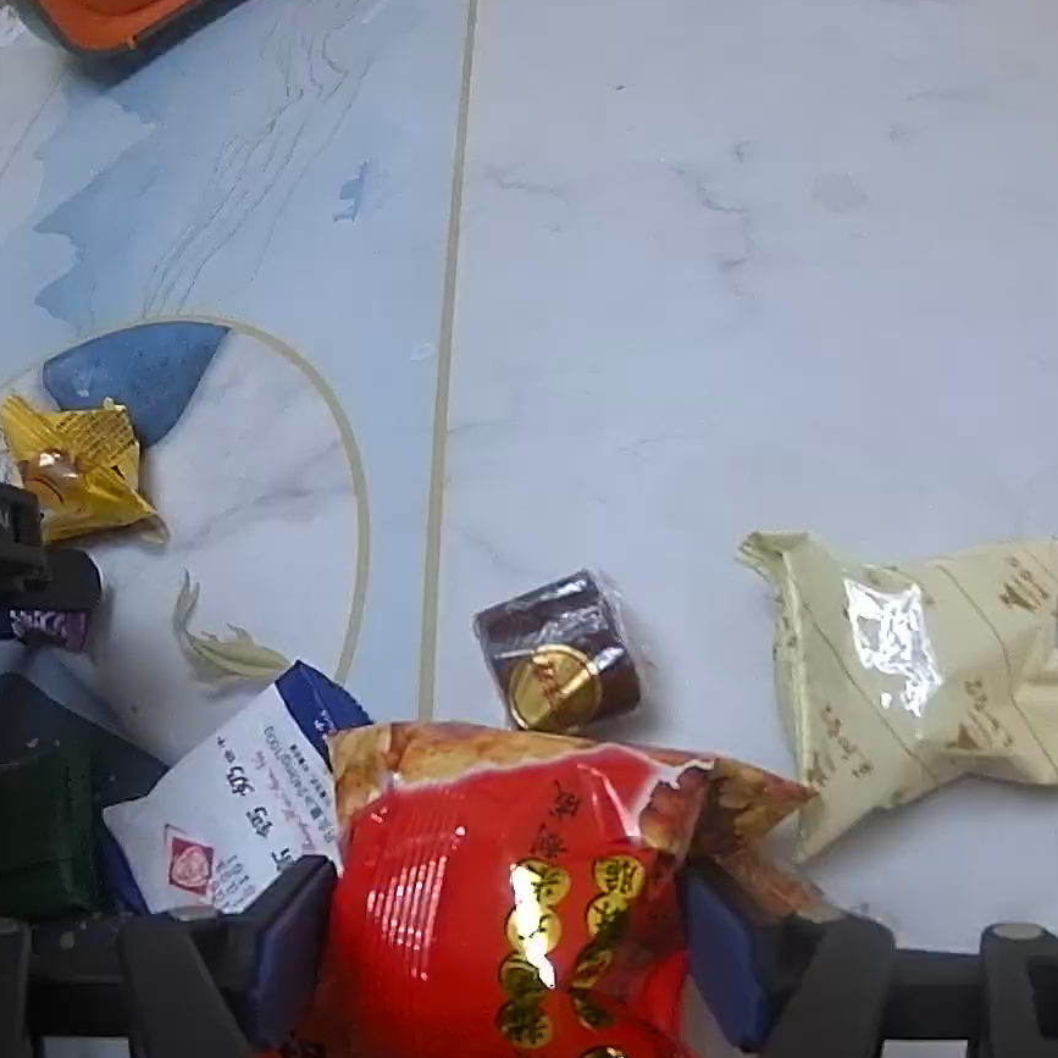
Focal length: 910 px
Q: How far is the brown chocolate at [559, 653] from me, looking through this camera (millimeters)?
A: The camera is 191 mm from the brown chocolate at [559, 653].
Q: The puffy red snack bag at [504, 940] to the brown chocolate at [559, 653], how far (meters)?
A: That's roughly 0.084 m.
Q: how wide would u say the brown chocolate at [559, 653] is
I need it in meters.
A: 0.029 m or so.
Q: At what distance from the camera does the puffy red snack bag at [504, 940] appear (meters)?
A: That's 0.117 m.
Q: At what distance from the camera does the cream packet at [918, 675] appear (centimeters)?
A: About 16.0 cm.
